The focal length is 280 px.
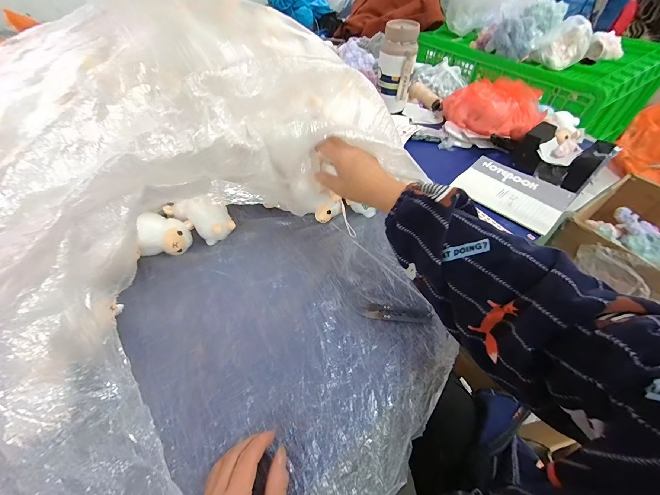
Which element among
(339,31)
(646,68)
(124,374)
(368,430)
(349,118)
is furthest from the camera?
(339,31)

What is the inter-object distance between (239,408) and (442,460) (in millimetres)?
322

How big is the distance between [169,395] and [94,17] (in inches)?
26.13

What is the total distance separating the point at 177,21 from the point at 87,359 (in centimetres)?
57.1

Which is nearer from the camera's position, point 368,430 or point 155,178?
point 155,178

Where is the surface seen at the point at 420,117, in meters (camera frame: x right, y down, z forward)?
(0.259, -0.372, 0.810)

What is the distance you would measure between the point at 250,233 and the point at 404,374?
0.336 metres

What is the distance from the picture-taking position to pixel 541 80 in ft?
2.577

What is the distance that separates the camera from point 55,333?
0.237 metres

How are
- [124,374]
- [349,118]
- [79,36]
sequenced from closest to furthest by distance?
[124,374]
[349,118]
[79,36]

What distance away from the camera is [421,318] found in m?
0.414

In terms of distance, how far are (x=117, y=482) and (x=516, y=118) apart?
92.4 centimetres

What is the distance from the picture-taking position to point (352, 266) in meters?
0.472

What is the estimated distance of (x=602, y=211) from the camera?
117.8 centimetres

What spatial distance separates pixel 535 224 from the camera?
0.533 m

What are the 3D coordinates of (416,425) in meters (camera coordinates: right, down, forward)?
(0.100, 0.205, 0.327)

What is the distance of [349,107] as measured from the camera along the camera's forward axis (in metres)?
0.410

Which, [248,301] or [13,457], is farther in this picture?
[248,301]

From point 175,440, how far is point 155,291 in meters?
0.210

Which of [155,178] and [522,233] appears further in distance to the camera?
[522,233]

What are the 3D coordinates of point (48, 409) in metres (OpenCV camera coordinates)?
(-0.217, 0.125, 0.219)

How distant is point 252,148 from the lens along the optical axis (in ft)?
1.113

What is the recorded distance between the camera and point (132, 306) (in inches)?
16.31
